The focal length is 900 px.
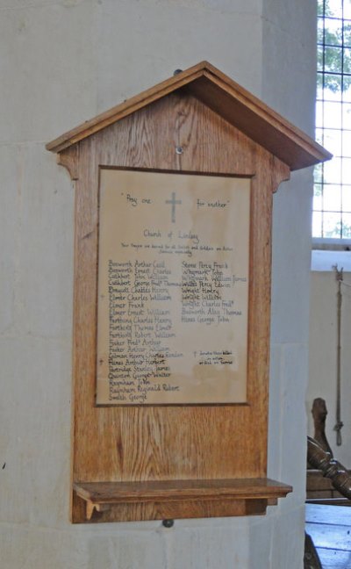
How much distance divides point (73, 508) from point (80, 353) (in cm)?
41

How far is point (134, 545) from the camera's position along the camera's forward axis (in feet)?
8.27

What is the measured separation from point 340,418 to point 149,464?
154 inches

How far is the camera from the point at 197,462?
2.42 metres

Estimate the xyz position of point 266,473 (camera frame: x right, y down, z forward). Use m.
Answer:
(0.25, 0.52, 2.46)

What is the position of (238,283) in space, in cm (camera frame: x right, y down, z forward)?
(17, 0, 247)

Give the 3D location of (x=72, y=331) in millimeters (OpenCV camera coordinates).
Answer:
(-284, 129, 2467)

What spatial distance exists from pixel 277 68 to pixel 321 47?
4227 mm

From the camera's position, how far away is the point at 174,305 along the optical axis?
242 centimetres

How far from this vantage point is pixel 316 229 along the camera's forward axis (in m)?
6.50

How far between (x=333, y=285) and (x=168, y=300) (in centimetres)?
383

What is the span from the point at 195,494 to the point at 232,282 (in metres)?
0.58

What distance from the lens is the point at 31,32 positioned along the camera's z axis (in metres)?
2.55

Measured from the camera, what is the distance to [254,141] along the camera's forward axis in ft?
8.18

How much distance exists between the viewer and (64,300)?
2.52m

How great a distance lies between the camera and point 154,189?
2410mm

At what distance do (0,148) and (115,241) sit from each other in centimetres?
48

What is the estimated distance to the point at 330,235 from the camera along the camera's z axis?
6.48 m
